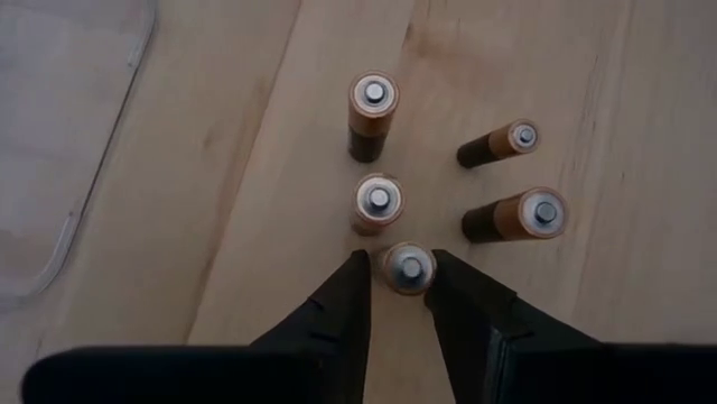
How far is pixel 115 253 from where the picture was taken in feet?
0.45

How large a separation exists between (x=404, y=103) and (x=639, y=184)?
0.334 ft

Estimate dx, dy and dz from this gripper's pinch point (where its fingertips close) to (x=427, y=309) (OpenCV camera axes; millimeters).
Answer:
(15, 21, 29)

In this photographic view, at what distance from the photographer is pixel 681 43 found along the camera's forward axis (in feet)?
0.52

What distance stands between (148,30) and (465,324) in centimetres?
16.5

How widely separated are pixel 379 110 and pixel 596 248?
109 mm

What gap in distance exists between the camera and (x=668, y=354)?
0.03 metres

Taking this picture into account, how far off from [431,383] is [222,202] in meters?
0.10

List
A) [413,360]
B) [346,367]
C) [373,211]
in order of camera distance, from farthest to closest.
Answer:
[413,360] > [373,211] > [346,367]

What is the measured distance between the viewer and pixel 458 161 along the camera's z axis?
0.15 metres

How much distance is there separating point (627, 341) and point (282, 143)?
0.510ft

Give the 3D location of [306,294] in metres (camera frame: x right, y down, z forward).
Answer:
(-0.021, 0.034, 0.138)

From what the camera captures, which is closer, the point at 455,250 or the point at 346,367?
the point at 346,367

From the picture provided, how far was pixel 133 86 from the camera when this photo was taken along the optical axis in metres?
0.15

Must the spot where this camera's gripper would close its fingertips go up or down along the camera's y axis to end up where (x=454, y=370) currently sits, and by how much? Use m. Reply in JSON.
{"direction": "down", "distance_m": 0.020}

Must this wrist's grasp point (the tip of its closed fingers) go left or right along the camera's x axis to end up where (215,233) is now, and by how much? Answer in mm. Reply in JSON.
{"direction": "left", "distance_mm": 66}

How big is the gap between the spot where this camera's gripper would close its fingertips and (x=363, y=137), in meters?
0.04

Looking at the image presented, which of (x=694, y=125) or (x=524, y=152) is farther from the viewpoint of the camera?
(x=694, y=125)

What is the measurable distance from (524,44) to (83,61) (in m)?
0.18

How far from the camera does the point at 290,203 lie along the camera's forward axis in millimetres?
142

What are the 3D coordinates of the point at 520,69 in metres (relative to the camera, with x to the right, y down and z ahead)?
(0.068, -0.058, 0.153)

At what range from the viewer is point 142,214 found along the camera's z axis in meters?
0.14

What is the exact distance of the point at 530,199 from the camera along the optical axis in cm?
9.5

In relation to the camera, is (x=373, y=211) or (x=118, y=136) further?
(x=118, y=136)

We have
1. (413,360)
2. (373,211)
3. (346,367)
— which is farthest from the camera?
(413,360)

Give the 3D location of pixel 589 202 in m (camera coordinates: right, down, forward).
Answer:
(0.093, -0.001, 0.146)

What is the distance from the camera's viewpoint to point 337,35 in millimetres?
153
